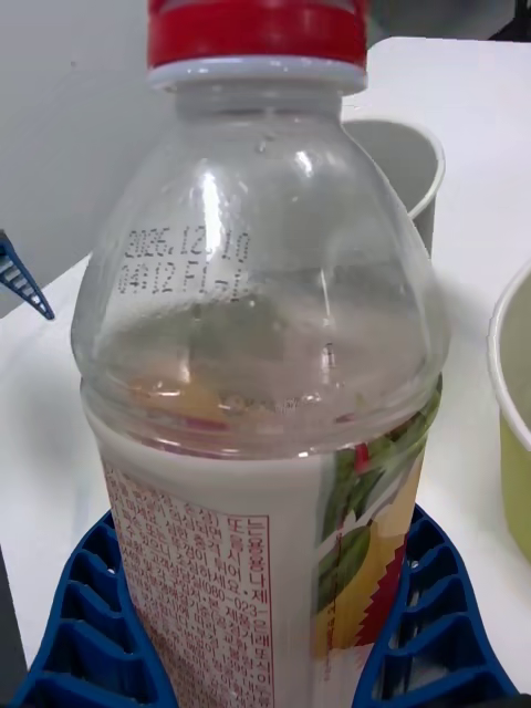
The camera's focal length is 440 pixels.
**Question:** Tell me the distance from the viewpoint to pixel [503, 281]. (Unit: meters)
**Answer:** approx. 0.526 m

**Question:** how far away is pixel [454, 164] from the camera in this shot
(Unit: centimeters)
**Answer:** approx. 68.1 cm

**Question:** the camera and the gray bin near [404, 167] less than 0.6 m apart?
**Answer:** yep

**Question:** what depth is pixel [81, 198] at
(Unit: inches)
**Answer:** approx. 52.1 in

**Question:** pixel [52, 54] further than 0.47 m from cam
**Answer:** yep

